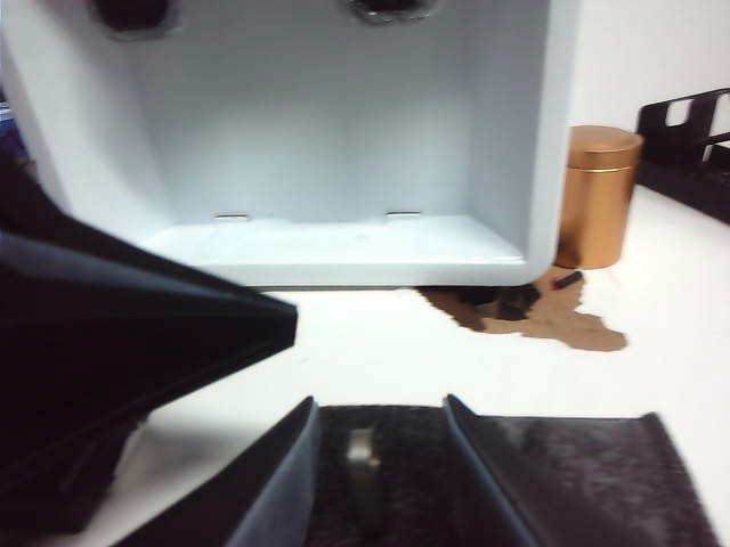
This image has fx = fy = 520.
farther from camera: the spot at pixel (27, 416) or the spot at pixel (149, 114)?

spot at pixel (149, 114)

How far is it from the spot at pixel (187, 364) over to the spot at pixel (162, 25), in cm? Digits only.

16.8

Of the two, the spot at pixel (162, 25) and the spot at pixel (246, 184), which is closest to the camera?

spot at pixel (162, 25)

